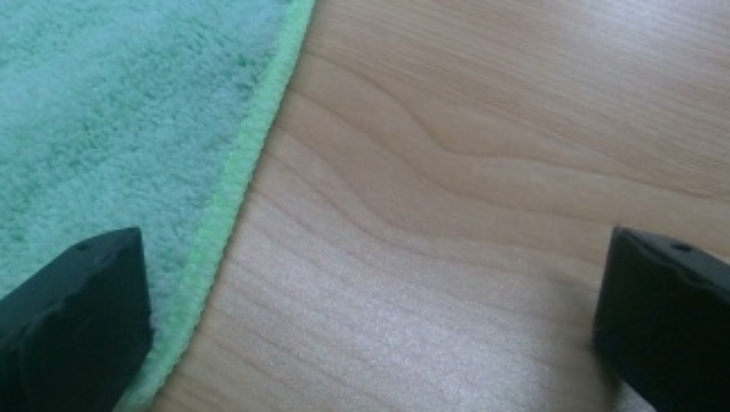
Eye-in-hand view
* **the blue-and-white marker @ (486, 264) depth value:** Can't see any blue-and-white marker.
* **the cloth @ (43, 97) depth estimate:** 10.8cm.
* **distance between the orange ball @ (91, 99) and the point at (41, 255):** Not in view.
